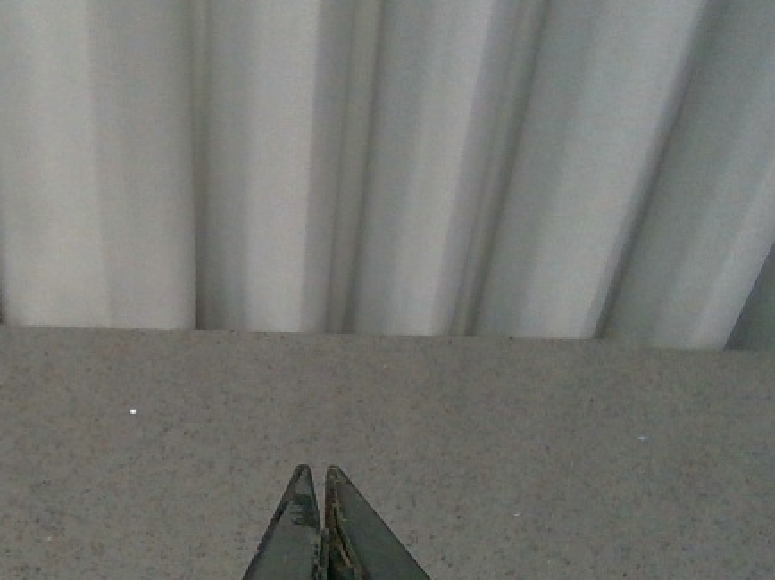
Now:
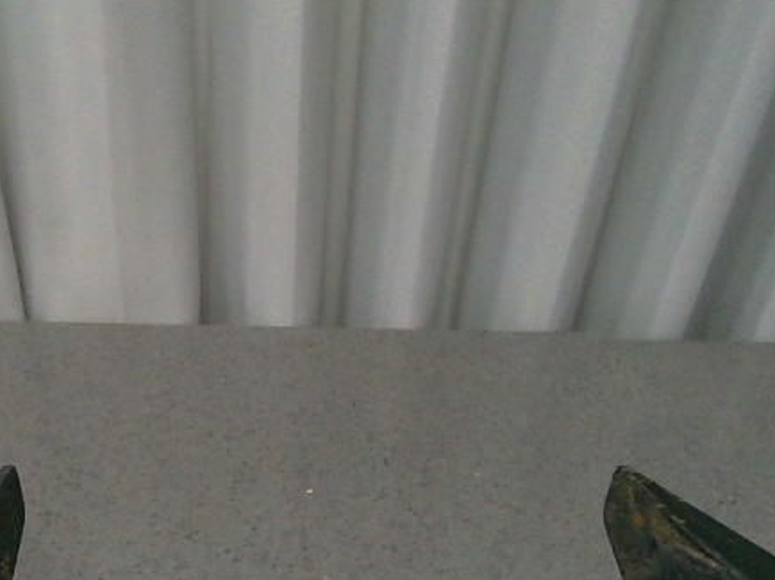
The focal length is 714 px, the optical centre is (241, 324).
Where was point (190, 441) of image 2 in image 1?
[188, 474]
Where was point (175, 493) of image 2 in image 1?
[173, 540]
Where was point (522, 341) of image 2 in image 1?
[553, 350]
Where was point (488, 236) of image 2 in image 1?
[516, 232]
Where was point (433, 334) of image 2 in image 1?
[455, 342]
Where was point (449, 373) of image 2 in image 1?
[475, 389]
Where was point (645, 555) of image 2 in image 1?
on the gripper
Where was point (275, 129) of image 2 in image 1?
[285, 111]
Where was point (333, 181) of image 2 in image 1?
[347, 170]
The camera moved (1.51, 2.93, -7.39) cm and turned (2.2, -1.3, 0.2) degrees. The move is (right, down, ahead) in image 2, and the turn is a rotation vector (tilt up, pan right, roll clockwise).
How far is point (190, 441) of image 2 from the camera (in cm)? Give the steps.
Match in image 1: (188, 474)
Lens distortion: small
With the camera's turn undone = (188, 474) rotated by (-2.2, 1.3, -0.2) degrees = (204, 503)
Parallax in y = 503 - 441 = 62 px
Pixels from centre = 503 - 324 = 179 px
Depth = (focal length * move down - pixels from centre * move ahead) / parallax = (714 * 2.93 - 179 * (-7.39)) / 62 = (2092.02 - (-1322.81)) / 62 = 3414.83 / 62 = 55.1 cm
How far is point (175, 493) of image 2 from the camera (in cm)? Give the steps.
Match in image 1: (173, 540)
Lens distortion: small
With the camera's turn undone = (173, 540) rotated by (-2.2, 1.3, -0.2) degrees = (189, 570)
Parallax in y = 570 - 493 = 77 px
Pixels from centre = 570 - 324 = 246 px
Depth = (focal length * move down - pixels from centre * move ahead) / parallax = (714 * 2.93 - 246 * (-7.39)) / 77 = (2092.02 - (-1817.94)) / 77 = 3909.96 / 77 = 50.8 cm
